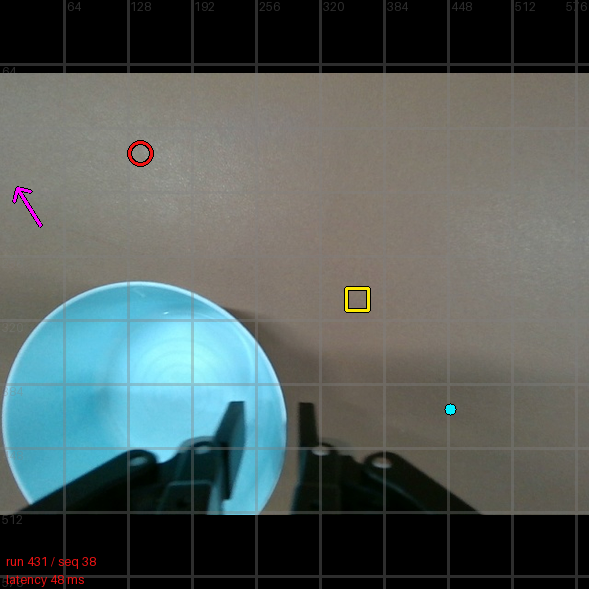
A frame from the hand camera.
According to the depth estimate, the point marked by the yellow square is 18.3 centimetres from the camera.
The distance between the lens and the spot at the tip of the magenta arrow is 18.7 centimetres.
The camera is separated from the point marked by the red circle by 18.4 centimetres.
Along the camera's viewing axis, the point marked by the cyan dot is 18.3 centimetres out.
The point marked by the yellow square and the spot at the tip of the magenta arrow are 18.9 centimetres apart.
